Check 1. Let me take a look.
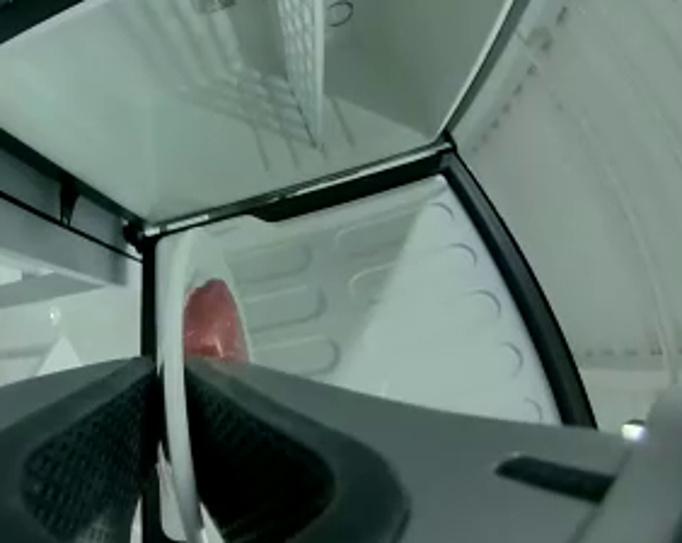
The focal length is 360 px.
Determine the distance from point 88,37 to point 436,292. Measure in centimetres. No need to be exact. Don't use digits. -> Fifty-one centimetres.
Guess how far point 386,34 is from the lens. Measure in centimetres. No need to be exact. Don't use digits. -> Forty-six centimetres.
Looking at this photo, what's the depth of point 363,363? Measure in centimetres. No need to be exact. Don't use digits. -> Forty-one centimetres.
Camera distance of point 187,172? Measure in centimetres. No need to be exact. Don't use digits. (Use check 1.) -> Forty-seven centimetres.
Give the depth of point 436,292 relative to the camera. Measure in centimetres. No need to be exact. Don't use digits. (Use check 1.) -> Forty-four centimetres.
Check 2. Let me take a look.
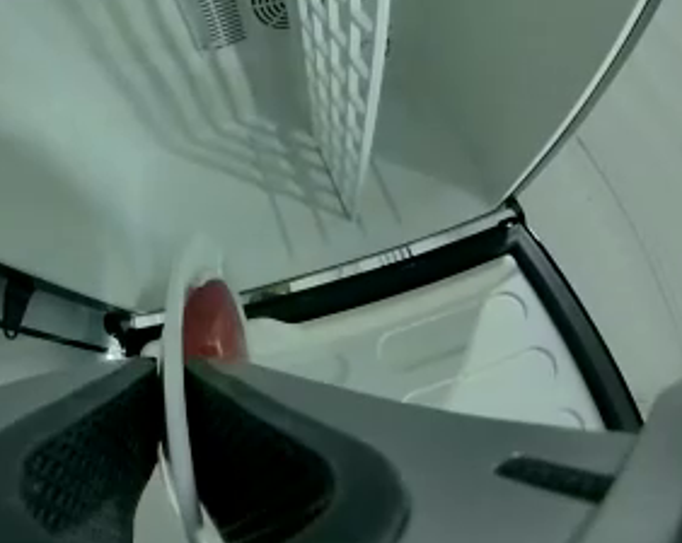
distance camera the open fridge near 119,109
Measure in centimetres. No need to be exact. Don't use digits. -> Thirty-one centimetres.
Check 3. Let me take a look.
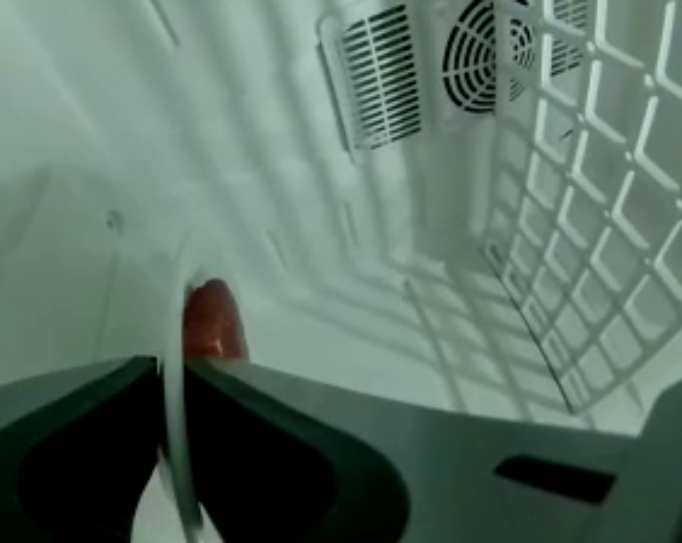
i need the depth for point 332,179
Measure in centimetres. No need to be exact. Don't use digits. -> Twenty-five centimetres.
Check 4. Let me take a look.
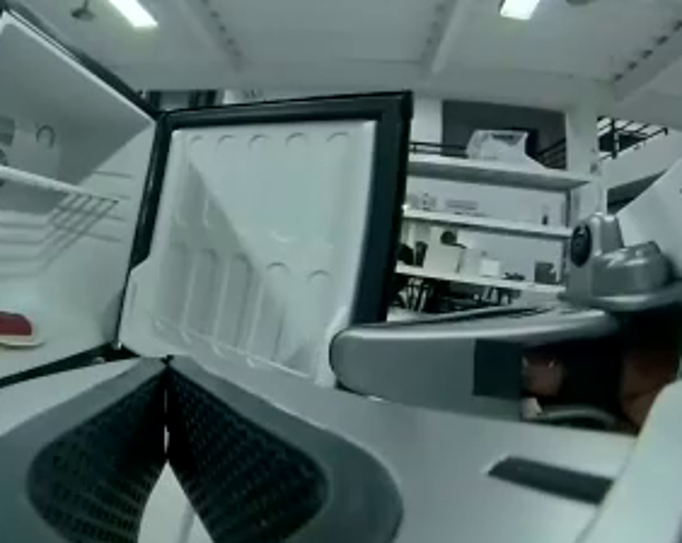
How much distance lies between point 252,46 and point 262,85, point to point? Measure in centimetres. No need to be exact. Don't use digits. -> Sixty centimetres.
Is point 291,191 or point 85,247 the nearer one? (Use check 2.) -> Point 85,247.
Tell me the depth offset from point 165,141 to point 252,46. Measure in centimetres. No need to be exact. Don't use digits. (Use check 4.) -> Two hundred fifty-three centimetres.
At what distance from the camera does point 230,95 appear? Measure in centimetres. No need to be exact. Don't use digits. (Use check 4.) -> Three hundred seventy-five centimetres.
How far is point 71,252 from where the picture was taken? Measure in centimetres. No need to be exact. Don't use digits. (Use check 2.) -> Twenty-five centimetres.
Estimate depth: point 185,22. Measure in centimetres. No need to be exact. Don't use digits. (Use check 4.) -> Two hundred fifty centimetres.
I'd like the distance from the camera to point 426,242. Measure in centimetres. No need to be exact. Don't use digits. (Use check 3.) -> Thirty-four centimetres.
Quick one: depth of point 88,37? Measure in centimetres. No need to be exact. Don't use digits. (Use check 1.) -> Thirty centimetres.
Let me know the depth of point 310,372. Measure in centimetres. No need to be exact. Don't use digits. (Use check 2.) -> Thirty-six centimetres.
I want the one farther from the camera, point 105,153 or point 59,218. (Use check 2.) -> Point 105,153.
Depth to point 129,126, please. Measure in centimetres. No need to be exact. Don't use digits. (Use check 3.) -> Sixteen centimetres.
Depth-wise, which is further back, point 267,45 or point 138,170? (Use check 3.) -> Point 138,170.
